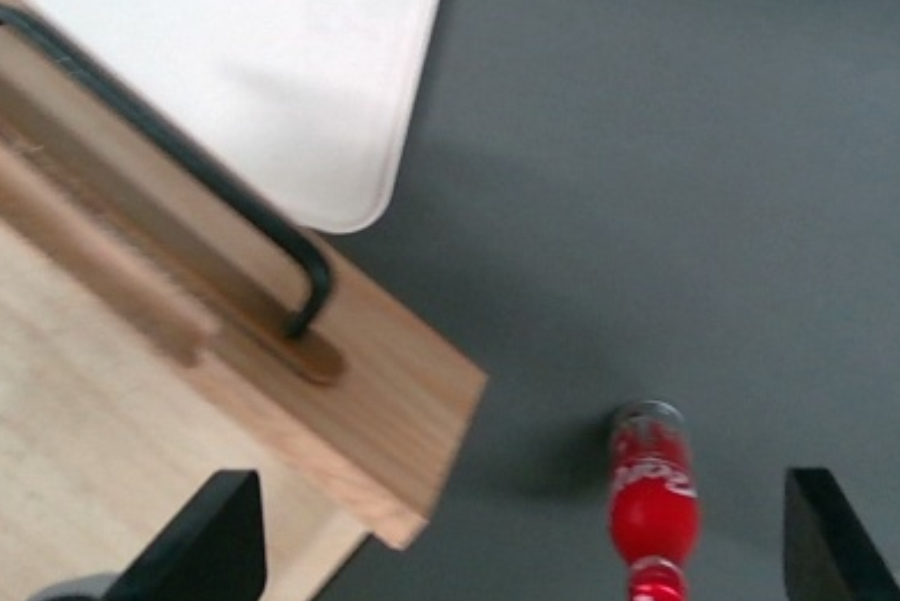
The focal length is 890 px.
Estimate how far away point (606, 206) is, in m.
0.585
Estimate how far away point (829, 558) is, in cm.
11.1
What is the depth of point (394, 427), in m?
0.331
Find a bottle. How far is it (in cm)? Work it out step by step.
Position in the image: (654, 498)
Endpoints: (611, 515), (698, 515)
Span in the image = 698 - 611 = 87 px
Real span ~ 4.9 cm
Depth = focal length * real span / span in the image = 890 * 4.9 / 87 = 50.1 cm
